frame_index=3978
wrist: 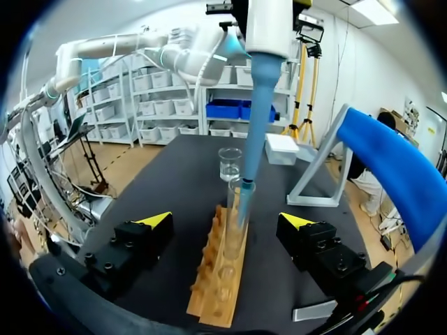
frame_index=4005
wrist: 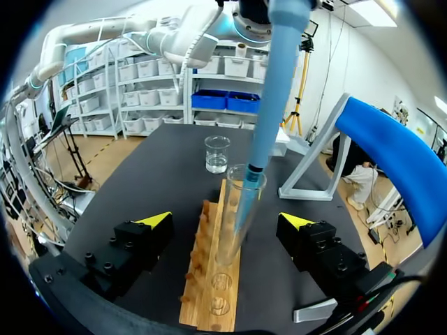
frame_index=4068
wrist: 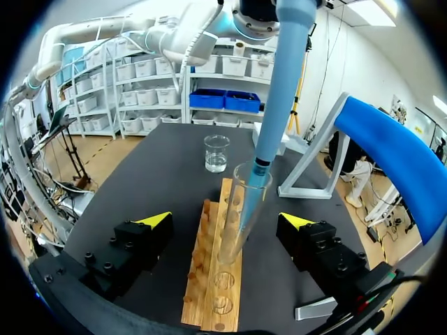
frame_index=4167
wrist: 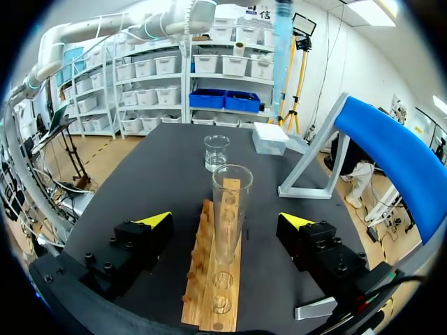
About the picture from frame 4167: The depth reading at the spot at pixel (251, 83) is 1.98 metres.
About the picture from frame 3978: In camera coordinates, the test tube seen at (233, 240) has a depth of 0.14 metres.
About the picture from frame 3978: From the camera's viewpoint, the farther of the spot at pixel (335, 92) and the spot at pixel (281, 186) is the spot at pixel (335, 92).
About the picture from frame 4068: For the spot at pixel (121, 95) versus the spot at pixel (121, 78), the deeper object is the spot at pixel (121, 95).
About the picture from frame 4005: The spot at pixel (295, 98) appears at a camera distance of 1.61 metres.
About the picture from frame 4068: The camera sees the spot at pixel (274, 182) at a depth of 0.38 metres.
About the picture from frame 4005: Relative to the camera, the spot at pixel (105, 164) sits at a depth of 1.50 metres.
